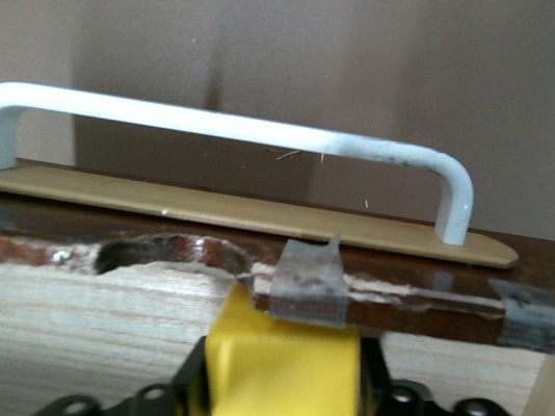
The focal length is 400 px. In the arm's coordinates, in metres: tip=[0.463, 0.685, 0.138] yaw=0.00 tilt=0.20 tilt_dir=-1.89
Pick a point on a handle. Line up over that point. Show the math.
Handle: at (5, 99)
Going straight down, the gripper lands at: (292, 359)
Gap right in the image ≈ -0.084 m
Gap up in the image ≈ 0.103 m
Image right, in the arm's axes = (cos(yaw), sin(yaw)) = (cos(0.00), sin(0.00)) = (1.000, 0.000)
Image up, in the arm's axes = (-sin(yaw), cos(yaw)) = (0.000, 1.000)
Move = gap right × image right + gap up × image up = -0.084 × (1.000, 0.000) + 0.103 × (0.000, 1.000) = (-0.084, 0.103) m
Goal = tip + move = (0.463, 0.685) + (-0.084, 0.103) = (0.379, 0.788) m
Distance to move = √((-0.084)² + 0.103²) = 0.133 m
Lined up before the move (within 0.02 m)? 0.133 ≥ 0.02, so no
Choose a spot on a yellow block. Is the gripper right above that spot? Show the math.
Yellow block: at (285, 378)
Going straight down, the gripper lands at: (292, 359)
Gap right in the image ≈ 0.002 m
Gap up in the image ≈ 0.018 m (as if seen from straight overhead; perspective puts the point's pixel below the landing spot)
Image right, in the arm's axes = (cos(yaw), sin(yaw)) = (cos(0.00), sin(0.00)) = (1.000, 0.000)
Image up, in the arm's axes = (-sin(yaw), cos(yaw)) = (0.000, 1.000)
Move = gap right × image right + gap up × image up = 0.002 × (1.000, 0.000) + 0.018 × (0.000, 1.000) = (0.002, 0.018) m
Goal = tip + move = (0.463, 0.685) + (0.002, 0.018) = (0.465, 0.703) m
Distance to move = √(0.002² + 0.018²) = 0.018 m
Lined up (within 0.02 m)? 0.018 < 0.02, so yes
